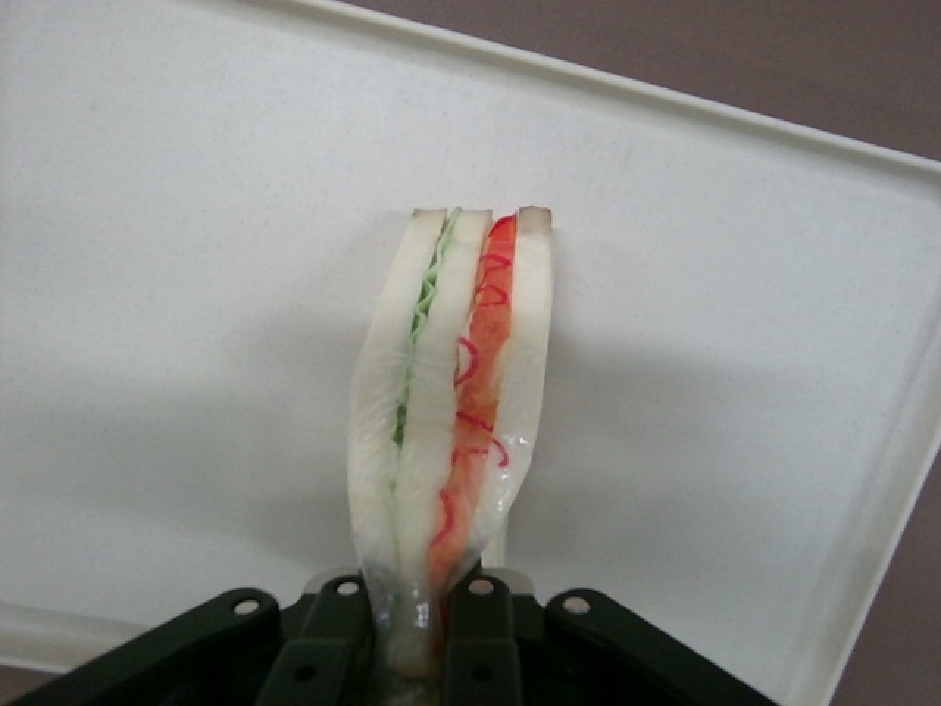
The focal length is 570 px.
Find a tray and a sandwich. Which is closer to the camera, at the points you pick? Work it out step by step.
Tray: pixel (763, 266), depth ≈ 21.4 cm
Sandwich: pixel (447, 427), depth ≈ 12.6 cm
Comparison: 12.6 < 21.4
Answer: sandwich
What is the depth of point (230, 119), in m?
0.197
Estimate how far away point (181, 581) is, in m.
0.233
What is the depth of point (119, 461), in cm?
22.1
